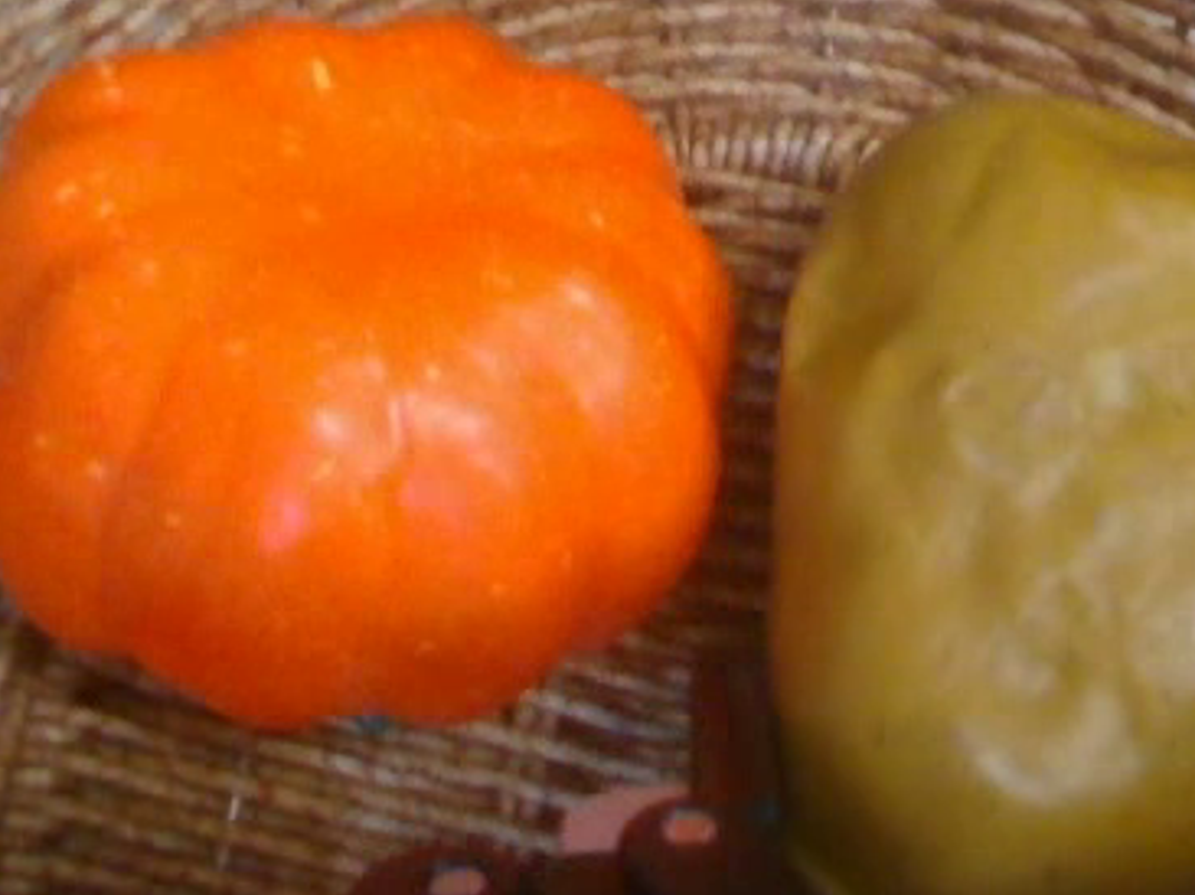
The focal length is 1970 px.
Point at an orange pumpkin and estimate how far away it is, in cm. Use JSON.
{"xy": [344, 321], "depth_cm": 17.8}
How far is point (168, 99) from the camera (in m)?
0.20
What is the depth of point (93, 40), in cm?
22.5
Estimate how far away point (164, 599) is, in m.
0.18
